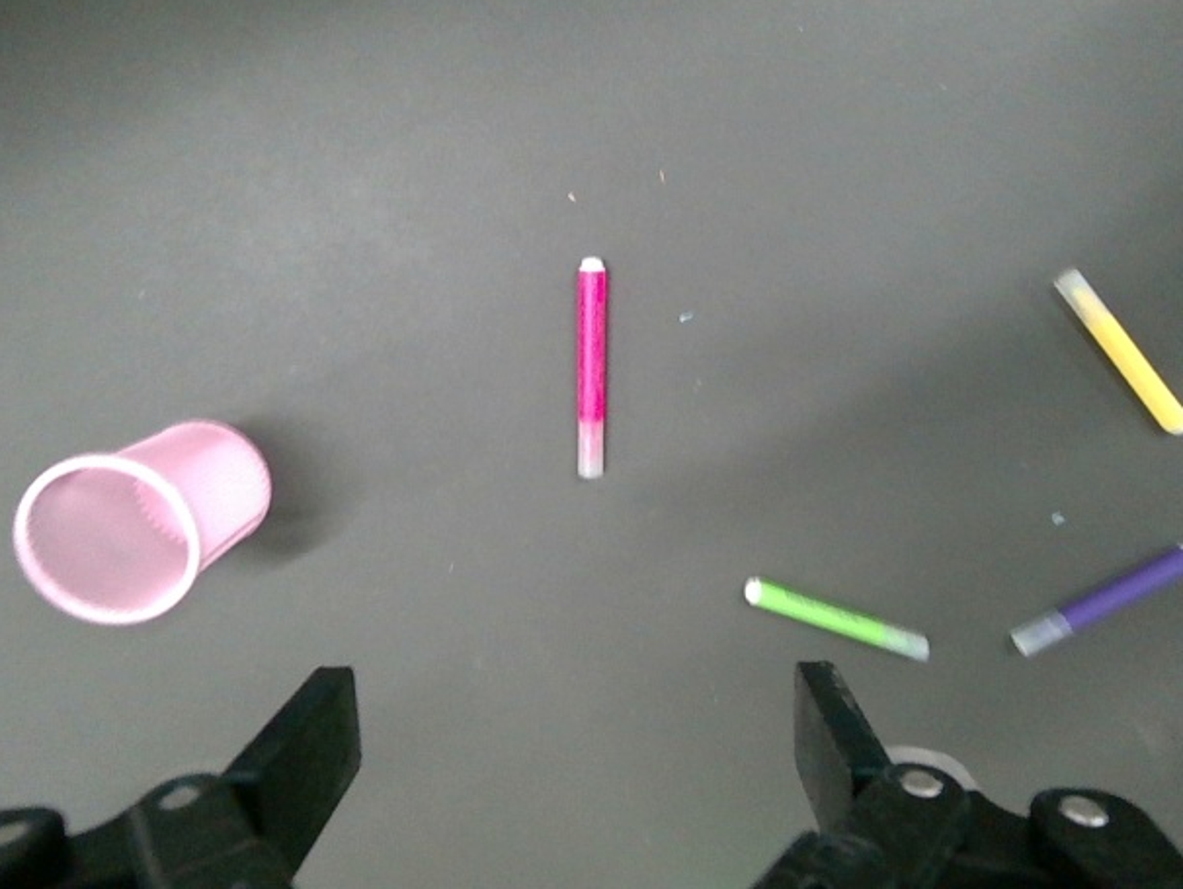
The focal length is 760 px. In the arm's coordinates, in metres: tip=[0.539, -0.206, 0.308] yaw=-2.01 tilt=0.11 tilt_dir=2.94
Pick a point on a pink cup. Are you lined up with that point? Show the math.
Pink cup: at (116, 528)
Going straight down, the gripper lands at: (597, 433)
Error right in the image ≈ -0.287 m
Error up in the image ≈ -0.046 m
Image right, in the arm's axes = (cos(yaw), sin(yaw)) = (cos(-2.01), sin(-2.01)) = (-0.425, -0.905)
Image up, in the arm's axes = (-sin(yaw), cos(yaw)) = (0.905, -0.425)
Move = error right × image right + error up × image up = -0.287 × (-0.425, -0.905) + (-0.046) × (0.905, -0.425) = (0.080, 0.279) m
Target = tip + move = (0.539, -0.206) + (0.080, 0.279) = (0.619, 0.073) m
Length of the move = √(0.080² + 0.279²) = 0.290 m
Lined up (within 0.02 m)? 0.290 ≥ 0.02, so no
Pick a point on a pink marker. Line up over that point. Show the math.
Pink marker: at (592, 278)
Going straight down, the gripper lands at: (597, 433)
Error right in the image ≈ -0.001 m
Error up in the image ≈ 0.094 m
Image right, in the arm's axes = (cos(yaw), sin(yaw)) = (cos(-2.01), sin(-2.01)) = (-0.425, -0.905)
Image up, in the arm's axes = (-sin(yaw), cos(yaw)) = (0.905, -0.425)
Move = error right × image right + error up × image up = -0.001 × (-0.425, -0.905) + 0.094 × (0.905, -0.425) = (0.085, -0.039) m
Target = tip + move = (0.539, -0.206) + (0.085, -0.039) = (0.624, -0.245) m
Length of the move = √(0.085² + (-0.039)²) = 0.094 m
Lined up before the move (within 0.02 m)? 0.094 ≥ 0.02, so no
